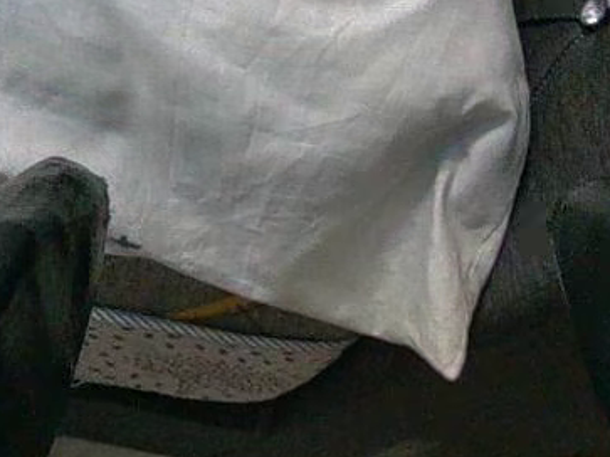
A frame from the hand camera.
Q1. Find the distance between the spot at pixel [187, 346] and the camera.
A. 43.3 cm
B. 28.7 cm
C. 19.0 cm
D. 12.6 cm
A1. A

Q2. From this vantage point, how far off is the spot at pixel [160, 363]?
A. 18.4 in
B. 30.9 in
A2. A

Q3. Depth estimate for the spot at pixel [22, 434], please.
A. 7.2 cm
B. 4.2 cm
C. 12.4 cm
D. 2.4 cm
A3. A

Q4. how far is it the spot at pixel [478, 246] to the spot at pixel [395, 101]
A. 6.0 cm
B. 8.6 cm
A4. B

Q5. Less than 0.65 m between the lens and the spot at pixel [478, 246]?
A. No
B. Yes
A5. B

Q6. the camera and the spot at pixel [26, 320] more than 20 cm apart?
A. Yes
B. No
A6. B

